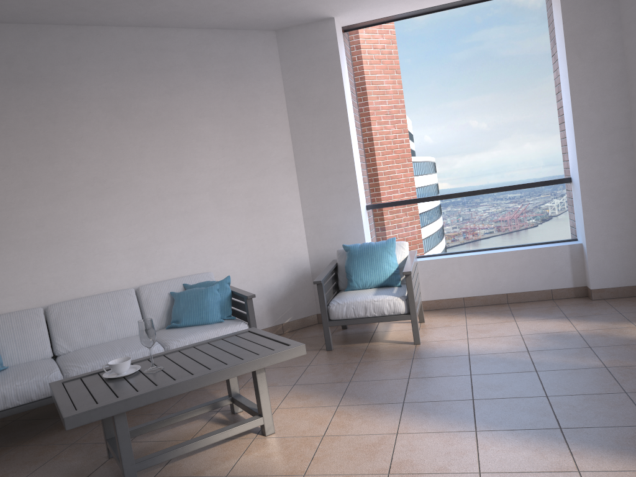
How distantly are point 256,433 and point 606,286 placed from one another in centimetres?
346

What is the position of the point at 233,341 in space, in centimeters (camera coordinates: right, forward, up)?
(-52, 342, -64)

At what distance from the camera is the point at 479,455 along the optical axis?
2.54 meters

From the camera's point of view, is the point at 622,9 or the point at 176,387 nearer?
the point at 176,387

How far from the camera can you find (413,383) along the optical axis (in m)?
3.55

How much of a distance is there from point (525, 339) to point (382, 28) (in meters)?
5.43

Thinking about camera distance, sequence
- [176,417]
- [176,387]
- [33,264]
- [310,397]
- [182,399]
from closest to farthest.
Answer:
[176,387]
[176,417]
[310,397]
[182,399]
[33,264]

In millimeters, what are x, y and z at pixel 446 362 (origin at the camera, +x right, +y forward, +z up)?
(903, 3861, -869)

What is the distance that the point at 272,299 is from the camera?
5.29 metres

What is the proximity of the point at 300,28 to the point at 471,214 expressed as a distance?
96.2 inches

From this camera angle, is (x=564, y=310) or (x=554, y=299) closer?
(x=564, y=310)

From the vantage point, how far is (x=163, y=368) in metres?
3.04

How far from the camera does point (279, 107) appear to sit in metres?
5.33

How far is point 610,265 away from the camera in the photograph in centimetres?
485

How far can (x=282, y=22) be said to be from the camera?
5.08 metres

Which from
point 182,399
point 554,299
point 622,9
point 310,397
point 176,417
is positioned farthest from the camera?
point 554,299

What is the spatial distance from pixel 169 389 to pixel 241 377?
4.97 ft

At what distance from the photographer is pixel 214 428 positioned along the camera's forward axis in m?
3.29

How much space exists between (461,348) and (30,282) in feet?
10.9

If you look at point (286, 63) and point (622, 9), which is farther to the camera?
point (286, 63)

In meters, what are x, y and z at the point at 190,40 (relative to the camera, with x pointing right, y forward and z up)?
(-1.13, 4.88, 1.76)

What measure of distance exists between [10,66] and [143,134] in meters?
1.07

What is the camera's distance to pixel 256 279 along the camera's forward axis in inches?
205
